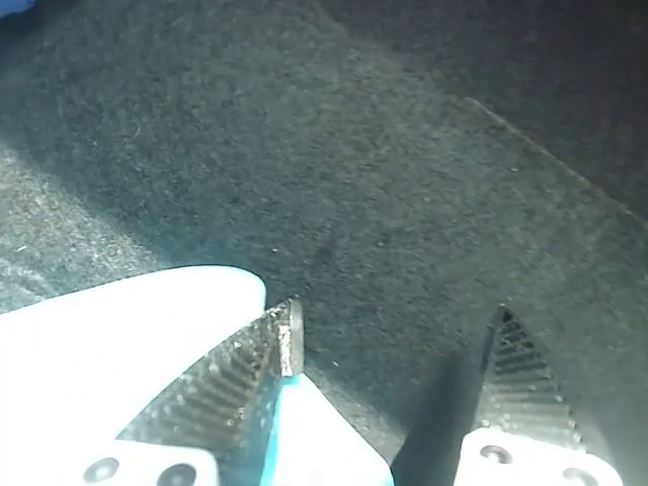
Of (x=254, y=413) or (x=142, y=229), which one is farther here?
(x=142, y=229)

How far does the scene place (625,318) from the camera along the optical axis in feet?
0.507

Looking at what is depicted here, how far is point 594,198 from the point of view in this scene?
0.513 feet

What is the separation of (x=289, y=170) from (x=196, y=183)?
0.108 ft

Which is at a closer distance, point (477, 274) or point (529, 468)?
point (529, 468)

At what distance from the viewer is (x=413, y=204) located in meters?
0.159

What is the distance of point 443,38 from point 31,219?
0.521ft

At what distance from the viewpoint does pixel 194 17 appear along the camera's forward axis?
0.545 ft

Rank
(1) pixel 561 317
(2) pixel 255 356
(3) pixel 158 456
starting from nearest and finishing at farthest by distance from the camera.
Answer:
(3) pixel 158 456, (2) pixel 255 356, (1) pixel 561 317

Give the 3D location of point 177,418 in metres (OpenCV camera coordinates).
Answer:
(-0.026, 0.034, 0.086)

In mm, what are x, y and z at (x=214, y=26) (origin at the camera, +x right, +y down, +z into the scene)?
(-37, -75, 166)

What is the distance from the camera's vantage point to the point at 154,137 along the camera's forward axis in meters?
0.164

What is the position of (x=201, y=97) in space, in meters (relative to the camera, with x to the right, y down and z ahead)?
(-0.042, -0.049, 0.164)

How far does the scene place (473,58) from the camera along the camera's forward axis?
0.161m

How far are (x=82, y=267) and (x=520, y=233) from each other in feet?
0.500

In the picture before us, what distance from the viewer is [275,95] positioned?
16.3 cm

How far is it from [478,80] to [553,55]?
2.7 centimetres

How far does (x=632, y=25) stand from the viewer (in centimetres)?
15.9

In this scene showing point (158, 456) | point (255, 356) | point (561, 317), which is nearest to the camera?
point (158, 456)

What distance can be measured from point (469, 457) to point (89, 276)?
0.138 meters

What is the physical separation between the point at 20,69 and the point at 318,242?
125 millimetres

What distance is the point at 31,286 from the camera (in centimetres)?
16.3

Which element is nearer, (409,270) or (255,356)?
(255,356)
